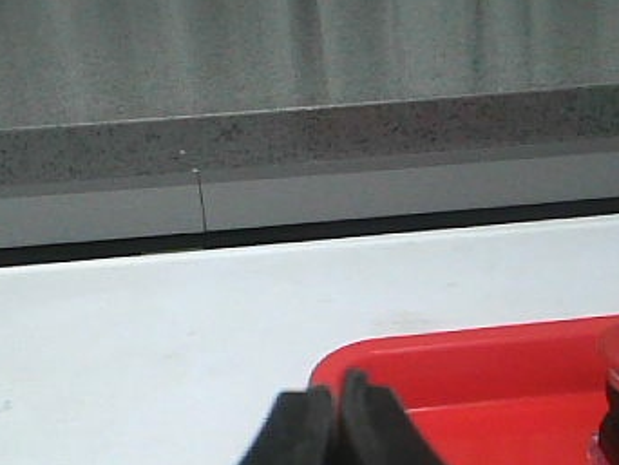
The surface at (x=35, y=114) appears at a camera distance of 60.7 cm.
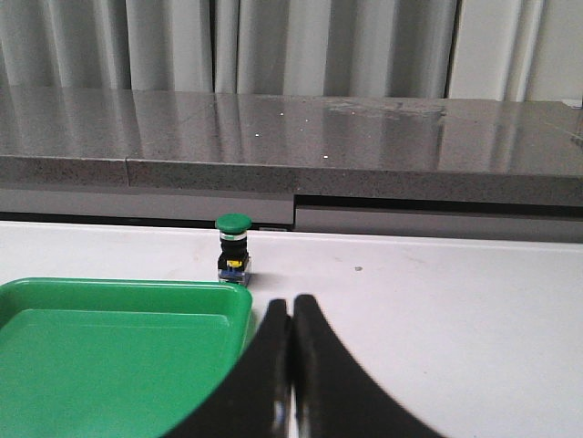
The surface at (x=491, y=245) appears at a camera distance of 58.6 cm.
